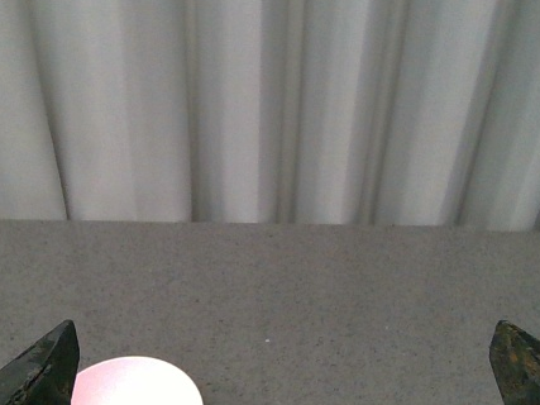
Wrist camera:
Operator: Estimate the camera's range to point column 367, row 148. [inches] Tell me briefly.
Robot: Point column 367, row 148 sits 27.2 inches from the camera.
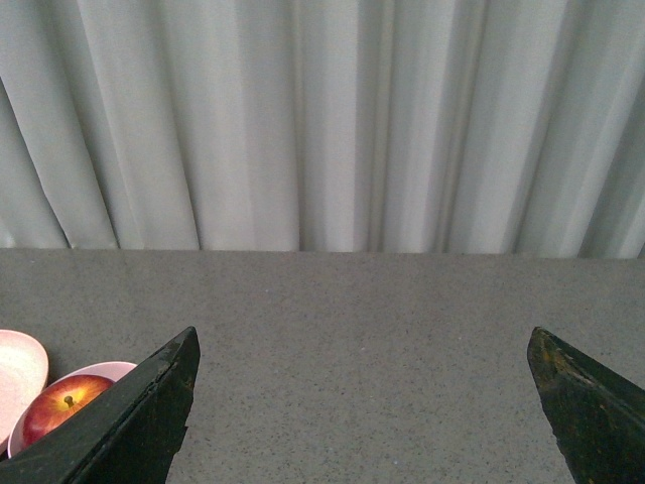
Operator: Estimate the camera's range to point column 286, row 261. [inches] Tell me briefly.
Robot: Point column 286, row 261 sits 26.3 inches from the camera.
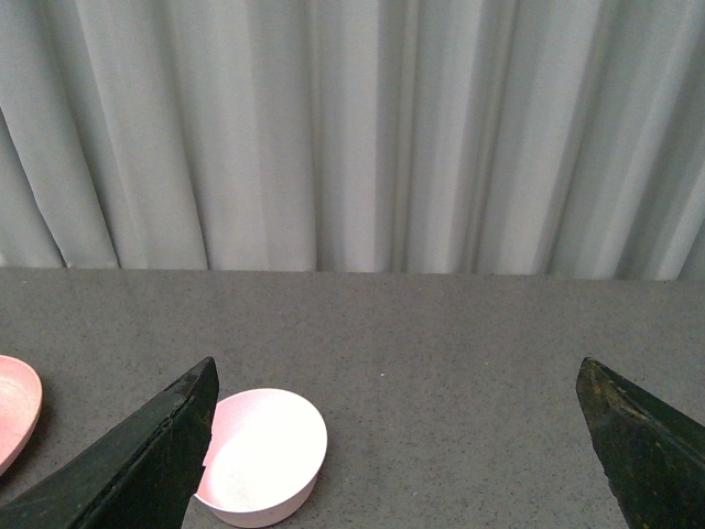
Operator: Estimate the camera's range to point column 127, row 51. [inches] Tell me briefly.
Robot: Point column 127, row 51 sits 20.7 inches from the camera.
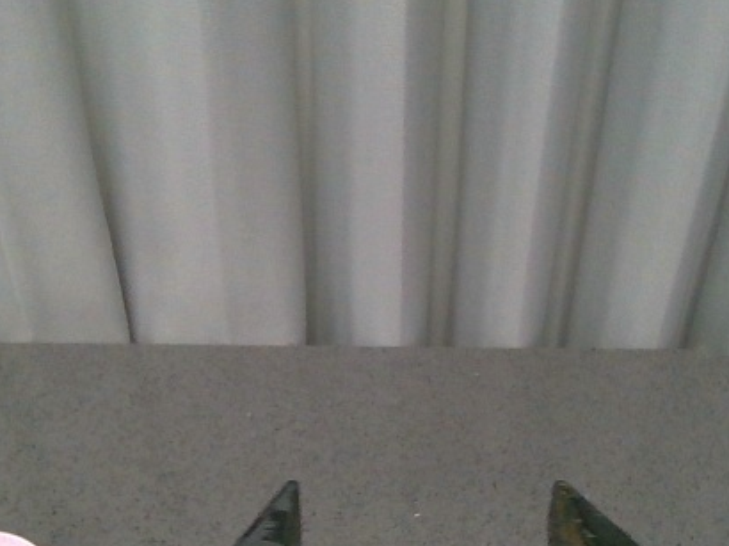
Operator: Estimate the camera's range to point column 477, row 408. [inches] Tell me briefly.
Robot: Point column 477, row 408 sits 23.8 inches from the camera.
